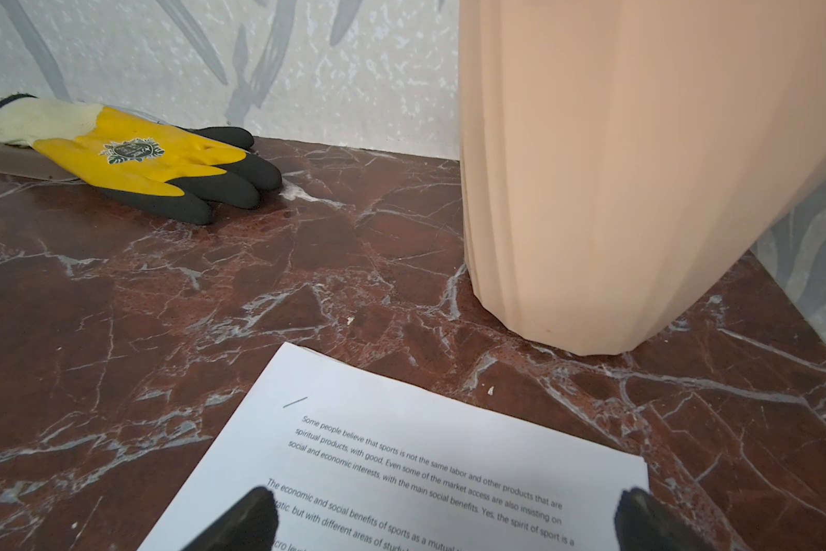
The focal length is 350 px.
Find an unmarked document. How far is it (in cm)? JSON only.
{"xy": [431, 420], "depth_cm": 19.4}
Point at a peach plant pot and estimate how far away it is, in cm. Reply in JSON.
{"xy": [631, 176], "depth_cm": 13.3}
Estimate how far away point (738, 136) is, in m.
0.113
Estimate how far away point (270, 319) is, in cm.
23.3
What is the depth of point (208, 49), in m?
0.379
